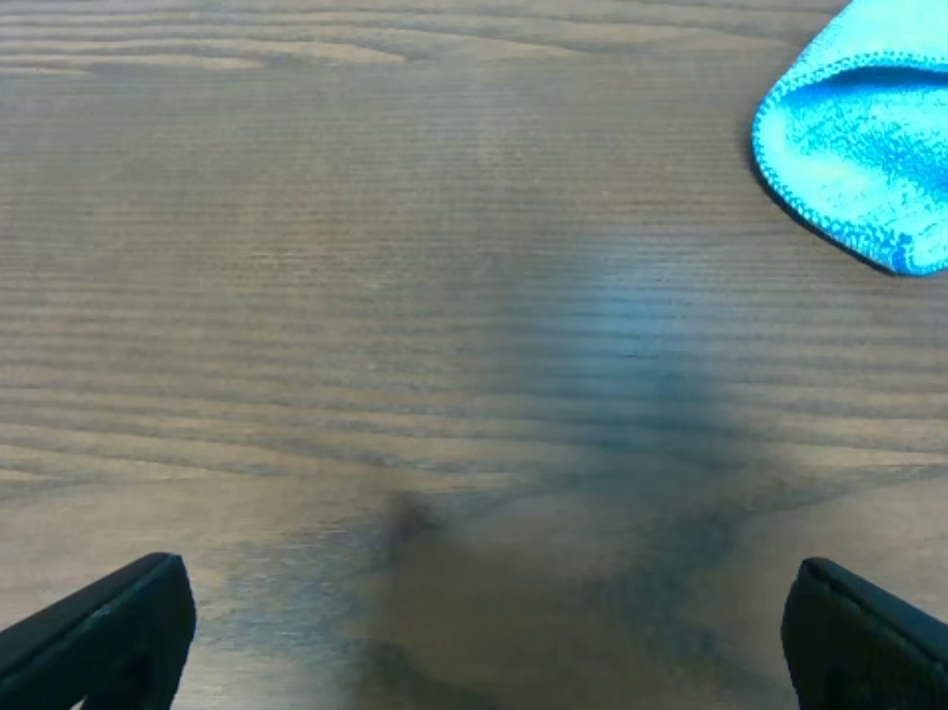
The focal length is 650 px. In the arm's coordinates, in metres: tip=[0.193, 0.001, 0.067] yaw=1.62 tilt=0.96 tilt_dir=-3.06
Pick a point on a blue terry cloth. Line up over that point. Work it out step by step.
Blue terry cloth: at (937, 126)
Going straight down, the gripper lands at: (489, 643)
Offset right in the image ≈ 0.145 m
Offset up in the image ≈ 0.150 m
Image right, in the arm's axes = (cos(yaw), sin(yaw)) = (cos(1.62), sin(1.62)) = (-0.049, 0.999)
Image up, in the arm's axes = (-sin(yaw), cos(yaw)) = (-0.999, -0.049)
Move = offset right * image right + offset up * image up = 0.145 * (-0.049, 0.999) + 0.150 * (-0.999, -0.049) = (-0.157, 0.138) m
Goal = tip + move = (0.193, 0.001) + (-0.157, 0.138) = (0.036, 0.139) m
Length of the move = sqrt((-0.157)^2 + 0.138^2) = 0.209 m
Lined up already (within 0.02 m)? 0.209 >= 0.02, so no
